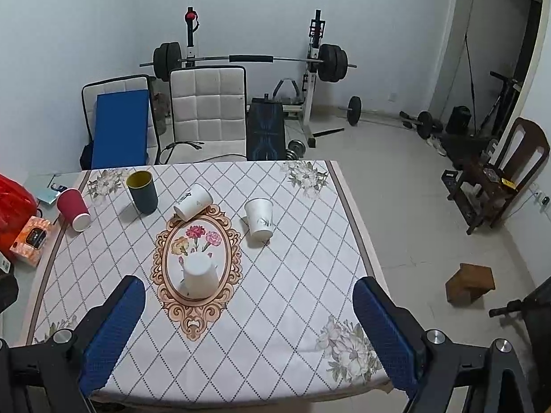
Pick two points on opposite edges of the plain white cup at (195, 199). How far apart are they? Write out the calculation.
True size ≈ 9.2 cm
Opposite edges: (179, 216), (207, 189)
Size in the image = sqrt((207 - 179)^2 + (216 - 189)^2) = 39 px
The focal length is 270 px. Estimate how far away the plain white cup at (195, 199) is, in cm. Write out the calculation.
Depth = focal length * true size / size in the image = 270 * 9.2 / 39 = 63.7 cm
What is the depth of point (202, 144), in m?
1.400
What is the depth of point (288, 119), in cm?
248.5
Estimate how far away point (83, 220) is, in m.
0.589
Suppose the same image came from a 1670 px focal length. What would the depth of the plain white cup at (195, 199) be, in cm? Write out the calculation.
Depth = focal length * true size / size in the image = 1670 * 9.2 / 39 = 393.9 cm
